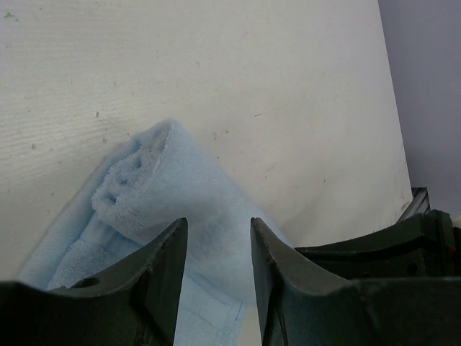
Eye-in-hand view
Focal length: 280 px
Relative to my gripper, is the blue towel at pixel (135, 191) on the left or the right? With respect to the fingers, the blue towel at pixel (135, 191) is located on the left.
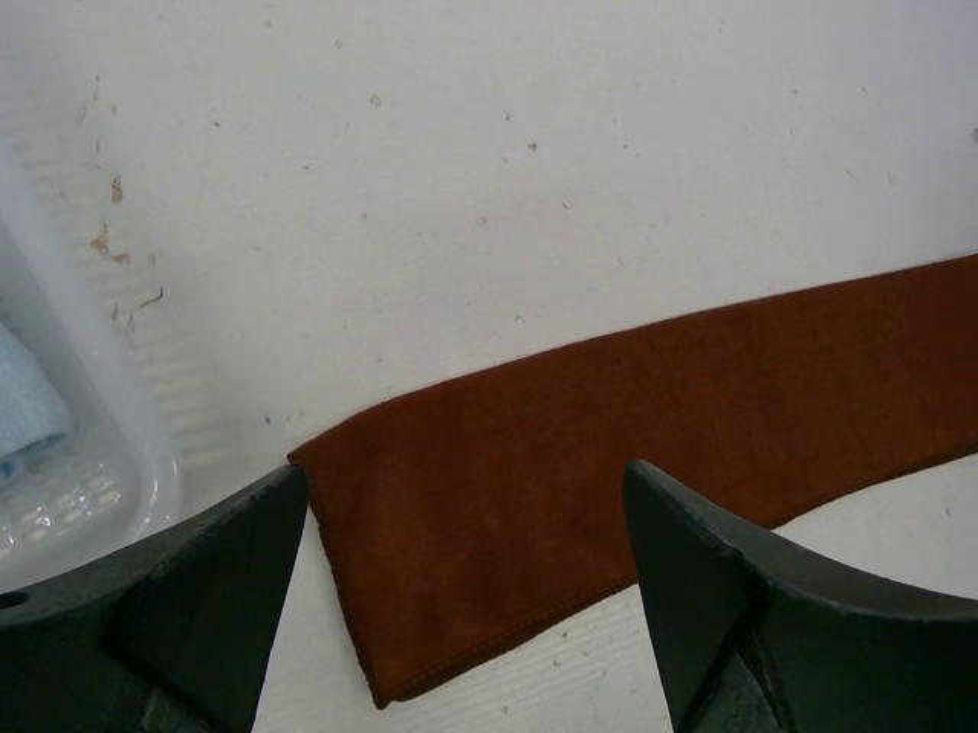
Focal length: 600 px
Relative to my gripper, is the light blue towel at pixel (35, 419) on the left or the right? With respect to the fingers, the light blue towel at pixel (35, 419) is located on the left.
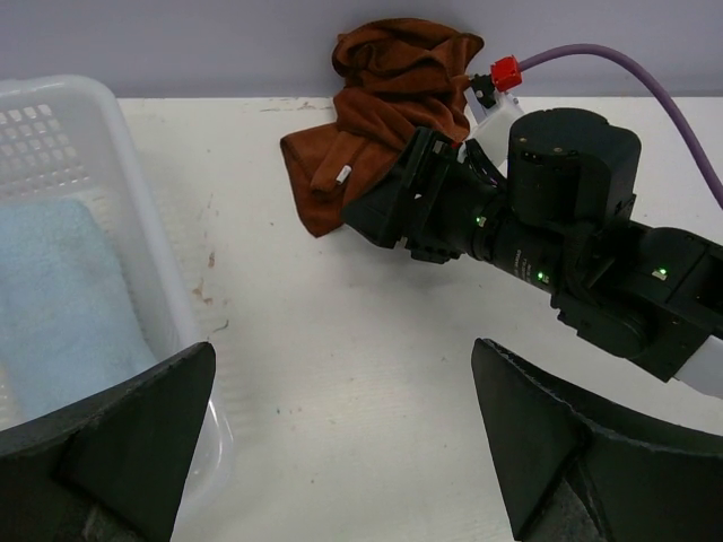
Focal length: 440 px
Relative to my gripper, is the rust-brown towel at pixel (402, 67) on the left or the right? With respect to the fingers, the rust-brown towel at pixel (402, 67) is located on the right.
